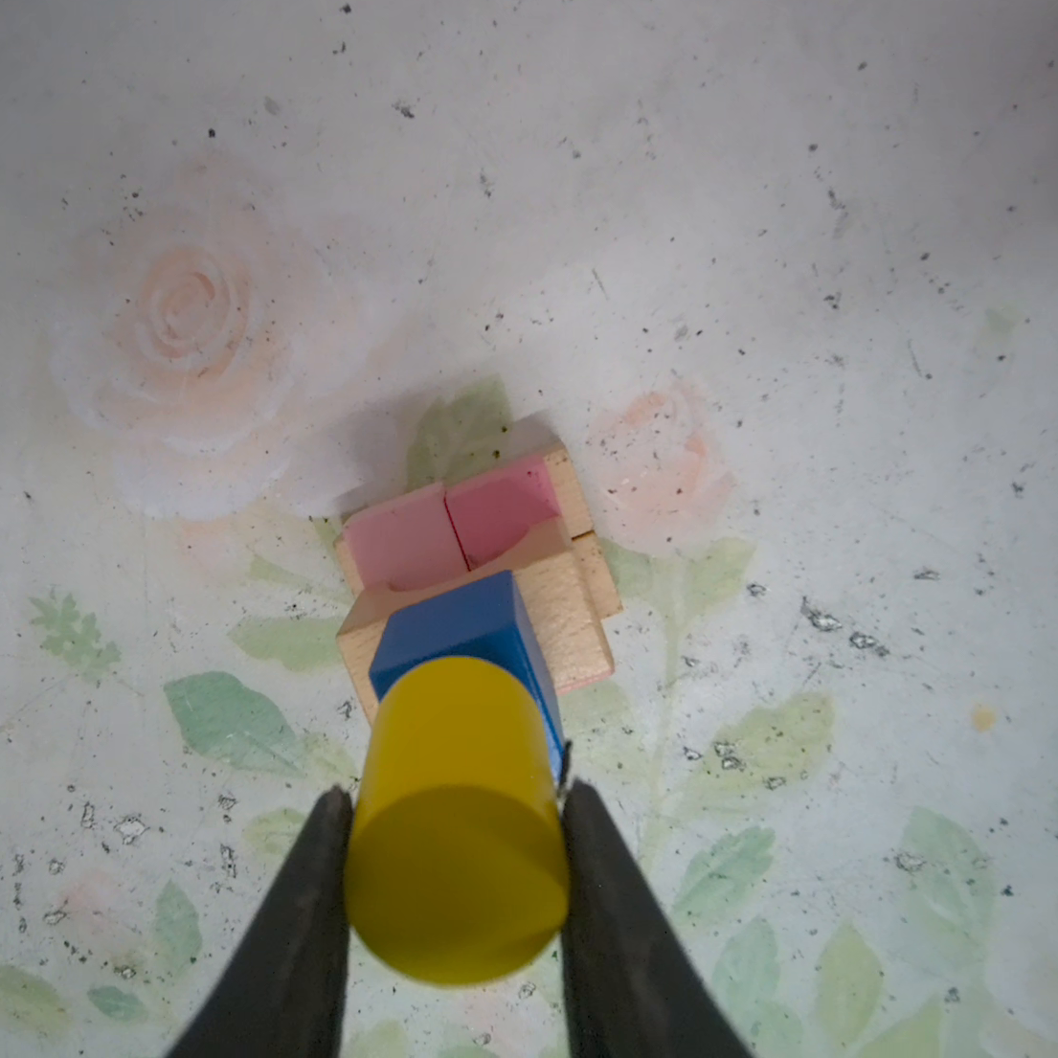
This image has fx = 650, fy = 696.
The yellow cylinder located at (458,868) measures twenty-six millimetres across.
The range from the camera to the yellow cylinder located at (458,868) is eighty millimetres.
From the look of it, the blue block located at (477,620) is one hundred twenty-four millimetres from the camera.
